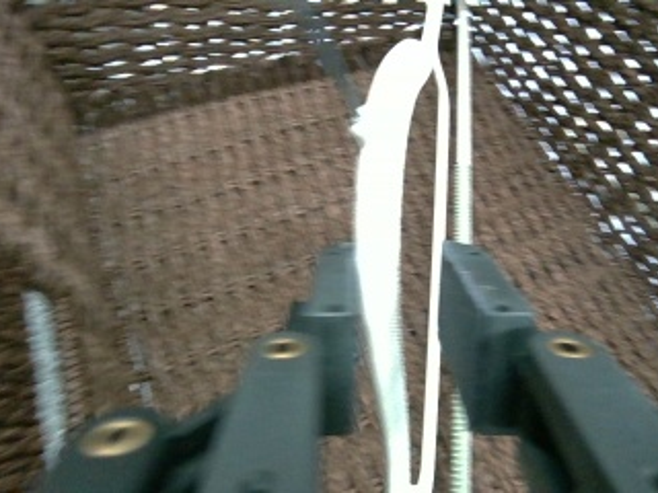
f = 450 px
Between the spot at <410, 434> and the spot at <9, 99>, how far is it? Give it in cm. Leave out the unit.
20.0
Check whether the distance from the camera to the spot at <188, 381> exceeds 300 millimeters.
Nope.
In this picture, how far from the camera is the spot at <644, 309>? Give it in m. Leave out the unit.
0.223
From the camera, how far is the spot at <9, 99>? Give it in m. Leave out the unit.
0.164
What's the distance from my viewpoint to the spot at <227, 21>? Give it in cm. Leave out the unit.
23.7
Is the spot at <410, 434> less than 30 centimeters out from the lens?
Yep.
